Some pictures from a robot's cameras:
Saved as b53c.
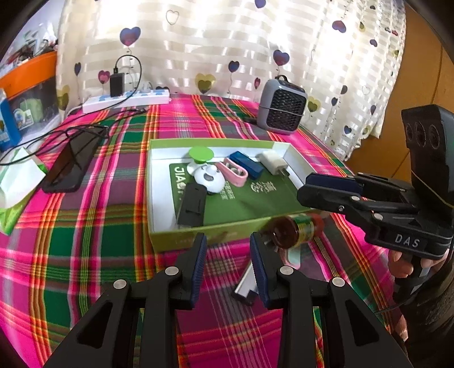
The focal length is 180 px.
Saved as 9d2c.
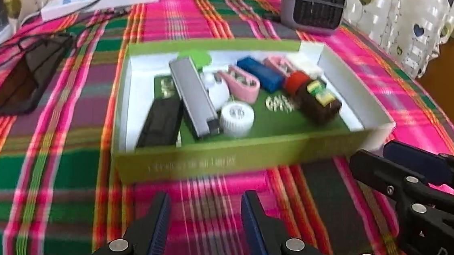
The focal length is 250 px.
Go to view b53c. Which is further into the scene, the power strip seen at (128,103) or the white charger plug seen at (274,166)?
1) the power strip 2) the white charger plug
1
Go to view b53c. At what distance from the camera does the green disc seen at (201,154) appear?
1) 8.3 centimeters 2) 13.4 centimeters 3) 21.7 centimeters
3
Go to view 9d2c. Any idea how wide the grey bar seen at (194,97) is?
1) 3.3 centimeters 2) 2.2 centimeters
2
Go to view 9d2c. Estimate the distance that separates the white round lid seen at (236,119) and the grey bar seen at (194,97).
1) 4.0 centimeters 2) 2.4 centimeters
1
